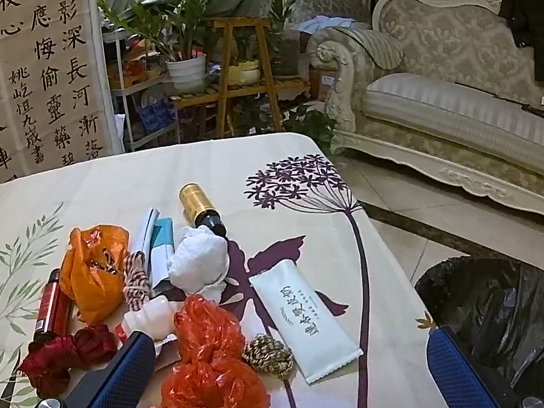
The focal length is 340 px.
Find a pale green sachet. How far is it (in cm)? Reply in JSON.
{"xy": [305, 329], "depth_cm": 20.0}
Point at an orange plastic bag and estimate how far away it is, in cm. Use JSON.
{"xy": [94, 274], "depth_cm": 20.1}
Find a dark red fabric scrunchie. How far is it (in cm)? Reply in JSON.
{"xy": [57, 359], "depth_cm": 15.8}
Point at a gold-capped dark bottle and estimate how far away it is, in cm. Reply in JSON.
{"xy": [202, 208], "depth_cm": 28.0}
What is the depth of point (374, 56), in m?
1.447
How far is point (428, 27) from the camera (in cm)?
160.9
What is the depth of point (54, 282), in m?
0.209
